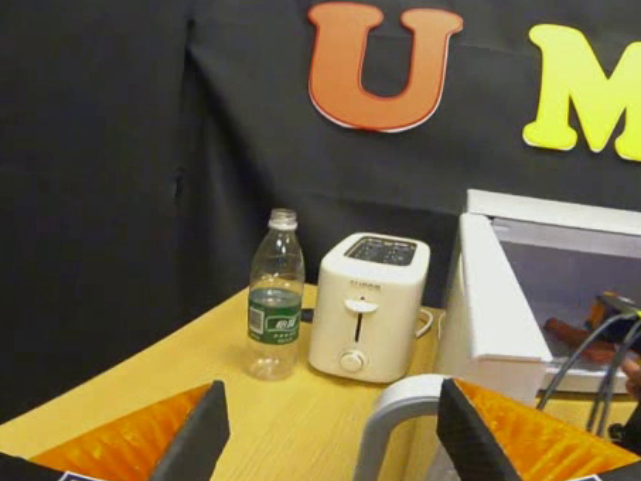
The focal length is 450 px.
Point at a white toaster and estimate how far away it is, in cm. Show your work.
Location: (375, 265)
Edges: (317, 298), (417, 315)
Apparent size = sqrt((417 - 317)**2 + (315 - 298)**2) = 101 px
True size ~ 11.0 cm
Depth = focal length * true size / apparent size = 450 * 11.0 / 101 = 49.0 cm
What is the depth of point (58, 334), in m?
0.64
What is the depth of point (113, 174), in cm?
71.8
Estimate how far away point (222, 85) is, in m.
0.84
